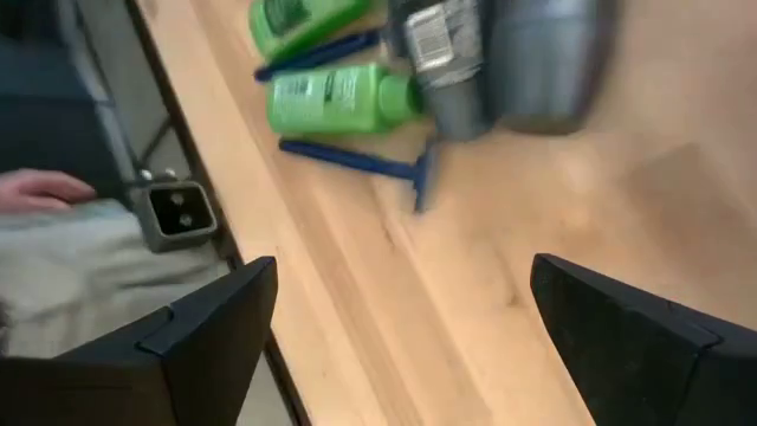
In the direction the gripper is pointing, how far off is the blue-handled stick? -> About 0.114 m.
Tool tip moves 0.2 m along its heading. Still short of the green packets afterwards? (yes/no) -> no
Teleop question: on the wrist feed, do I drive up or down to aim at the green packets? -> Shift up, then it points at the green packets.
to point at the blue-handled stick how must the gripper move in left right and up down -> 0.016 m to the left and 0.005 m up should do it.
